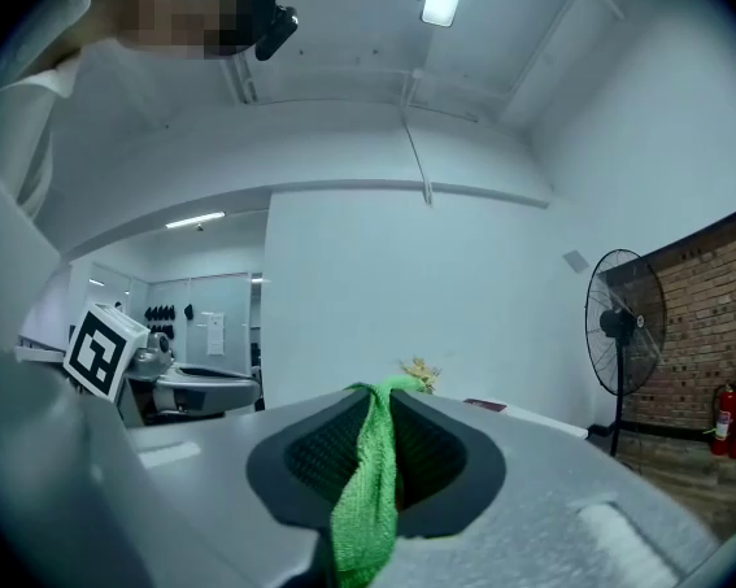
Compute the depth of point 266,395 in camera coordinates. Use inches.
Point 266,395 sits about 35 inches away.
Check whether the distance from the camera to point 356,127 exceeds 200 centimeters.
No.
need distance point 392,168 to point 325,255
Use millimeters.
They're about 755 millimeters apart.
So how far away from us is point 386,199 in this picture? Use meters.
Looks like 1.18 meters.
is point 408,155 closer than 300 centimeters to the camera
Yes.
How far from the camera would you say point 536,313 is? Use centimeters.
107 centimeters from the camera.
